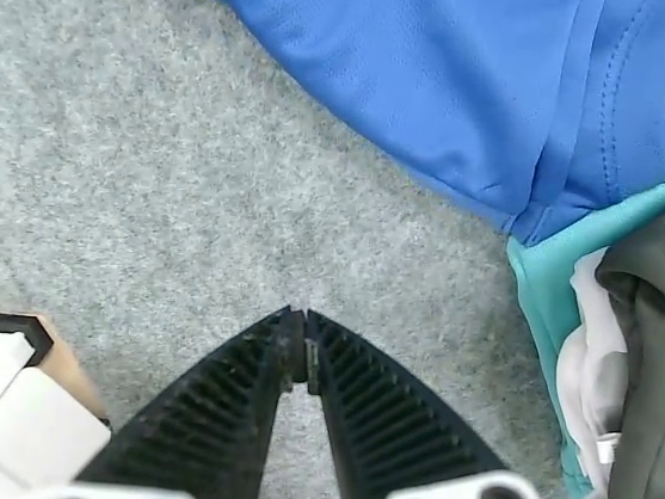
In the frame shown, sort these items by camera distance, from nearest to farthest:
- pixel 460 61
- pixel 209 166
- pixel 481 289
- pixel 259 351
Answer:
pixel 259 351 → pixel 460 61 → pixel 209 166 → pixel 481 289

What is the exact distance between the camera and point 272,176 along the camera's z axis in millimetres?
203

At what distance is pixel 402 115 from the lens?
177mm

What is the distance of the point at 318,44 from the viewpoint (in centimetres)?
17.2

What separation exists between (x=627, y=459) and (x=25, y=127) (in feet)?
0.786

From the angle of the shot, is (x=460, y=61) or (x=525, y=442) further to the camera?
(x=525, y=442)

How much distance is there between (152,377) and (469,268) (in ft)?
0.457

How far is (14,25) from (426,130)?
13.7cm

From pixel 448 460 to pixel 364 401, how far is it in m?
0.020

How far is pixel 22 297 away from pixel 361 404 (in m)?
0.163

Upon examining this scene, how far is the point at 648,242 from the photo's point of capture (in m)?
0.161

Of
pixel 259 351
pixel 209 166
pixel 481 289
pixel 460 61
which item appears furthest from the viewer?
pixel 481 289

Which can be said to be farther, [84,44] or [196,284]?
[196,284]

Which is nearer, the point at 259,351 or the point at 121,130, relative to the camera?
the point at 259,351

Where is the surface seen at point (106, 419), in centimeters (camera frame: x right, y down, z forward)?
(-9.5, 7.2, 23.1)

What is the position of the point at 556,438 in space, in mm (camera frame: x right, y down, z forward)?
(109, 92, 263)

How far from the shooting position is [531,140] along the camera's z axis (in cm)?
17.3

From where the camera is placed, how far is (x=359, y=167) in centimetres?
20.5

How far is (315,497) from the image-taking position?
258mm

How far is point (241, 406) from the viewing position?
0.101m

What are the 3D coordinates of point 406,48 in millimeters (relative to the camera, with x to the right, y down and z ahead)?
(23, -64, 172)

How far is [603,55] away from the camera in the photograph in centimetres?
17.3

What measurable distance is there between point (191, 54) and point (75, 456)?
0.140m
